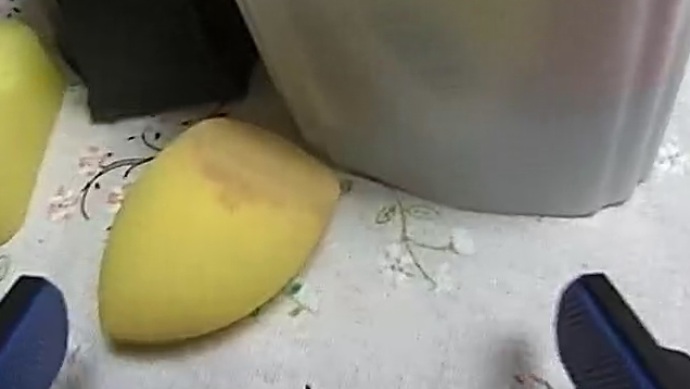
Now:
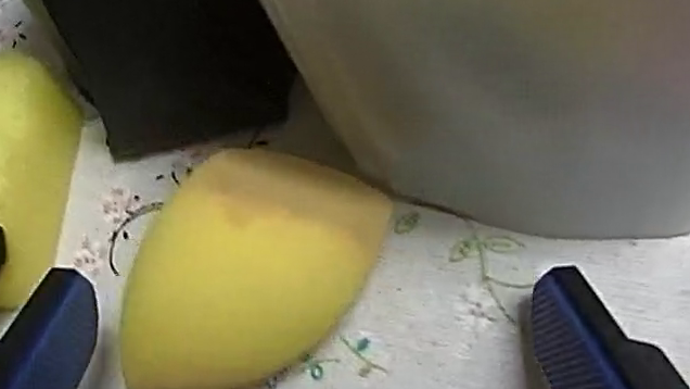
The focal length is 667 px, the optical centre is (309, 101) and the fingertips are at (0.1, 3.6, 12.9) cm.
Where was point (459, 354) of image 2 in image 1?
[378, 301]
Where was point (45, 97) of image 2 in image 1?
[33, 63]
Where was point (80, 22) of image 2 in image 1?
out of view
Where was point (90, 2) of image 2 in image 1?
out of view
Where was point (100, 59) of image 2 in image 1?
[88, 32]
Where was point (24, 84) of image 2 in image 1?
[16, 50]
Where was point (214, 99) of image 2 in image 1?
[185, 73]
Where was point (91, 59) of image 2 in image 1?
[80, 31]
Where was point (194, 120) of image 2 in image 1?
[167, 90]
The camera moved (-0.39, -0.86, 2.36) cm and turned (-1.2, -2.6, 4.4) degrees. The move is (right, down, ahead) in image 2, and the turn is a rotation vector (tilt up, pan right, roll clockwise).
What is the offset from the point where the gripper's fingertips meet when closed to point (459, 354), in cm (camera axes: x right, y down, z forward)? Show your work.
Same point in image 1: (378, 301)
Lens distortion: too large to triangulate
Depth ≈ 12.1 cm
Right of the camera ≈ 2.9 cm
Down from the camera ≈ 4.9 cm
From the fingertips = (right, down, depth) - fingertips = (2.9, 4.9, 12.1) - (0.1, 3.6, 12.9) = (2.8, 1.3, -0.8) cm
Between the fingers? maybe
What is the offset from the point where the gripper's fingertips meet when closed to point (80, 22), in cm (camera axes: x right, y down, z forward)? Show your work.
Same point in image 1: out of view, so can't triangulate
Depth ≈ 13.6 cm
Right of the camera ≈ -4.9 cm
Down from the camera ≈ -1.7 cm
From the fingertips = (right, down, depth) - fingertips = (-4.9, -1.7, 13.6) - (0.1, 3.6, 12.9) = (-5.0, -5.3, 0.7) cm
Between the fingers? no
